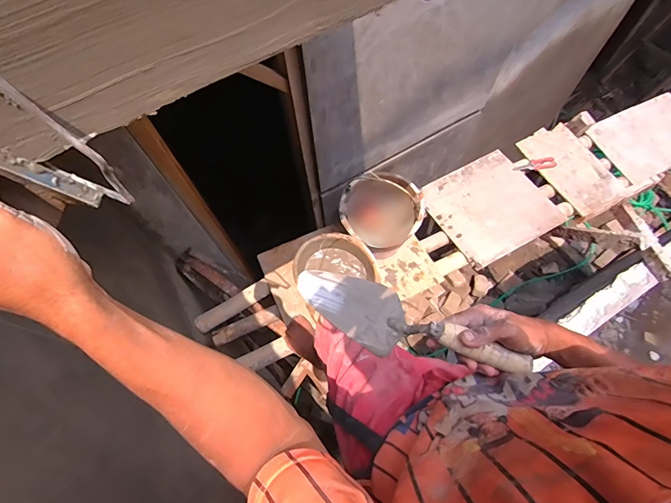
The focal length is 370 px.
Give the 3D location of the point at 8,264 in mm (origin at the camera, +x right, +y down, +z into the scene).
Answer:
(-186, 7, 212)

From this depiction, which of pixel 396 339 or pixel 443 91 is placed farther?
pixel 443 91

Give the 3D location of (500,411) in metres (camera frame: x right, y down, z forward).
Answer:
(0.152, 0.147, 0.342)

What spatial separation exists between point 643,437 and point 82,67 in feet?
1.488

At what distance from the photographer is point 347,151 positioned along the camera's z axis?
149.9 cm

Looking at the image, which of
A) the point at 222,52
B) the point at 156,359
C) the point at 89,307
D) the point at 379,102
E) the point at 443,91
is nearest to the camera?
the point at 89,307

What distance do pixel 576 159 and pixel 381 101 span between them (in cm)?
87.6

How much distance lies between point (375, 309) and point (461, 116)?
1566mm

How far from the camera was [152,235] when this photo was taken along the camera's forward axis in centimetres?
128.6

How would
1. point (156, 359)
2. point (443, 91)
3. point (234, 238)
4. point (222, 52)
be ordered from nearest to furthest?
point (156, 359) → point (222, 52) → point (443, 91) → point (234, 238)

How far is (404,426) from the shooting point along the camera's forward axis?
0.485m

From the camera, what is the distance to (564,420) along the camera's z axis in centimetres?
28.3

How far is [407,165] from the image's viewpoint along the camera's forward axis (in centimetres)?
194.2

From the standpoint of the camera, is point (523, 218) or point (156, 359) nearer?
point (156, 359)

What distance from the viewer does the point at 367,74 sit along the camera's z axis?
1.197 meters

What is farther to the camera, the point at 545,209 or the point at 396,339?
the point at 545,209

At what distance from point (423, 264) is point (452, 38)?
2.526ft

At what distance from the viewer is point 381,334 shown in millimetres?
478

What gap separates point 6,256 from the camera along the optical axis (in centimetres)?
21.0

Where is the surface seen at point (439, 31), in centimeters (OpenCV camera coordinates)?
(33.0, -69.6, 117.7)

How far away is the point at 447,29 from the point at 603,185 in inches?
36.13

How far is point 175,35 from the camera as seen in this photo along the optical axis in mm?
291

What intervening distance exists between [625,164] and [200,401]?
1.928 metres
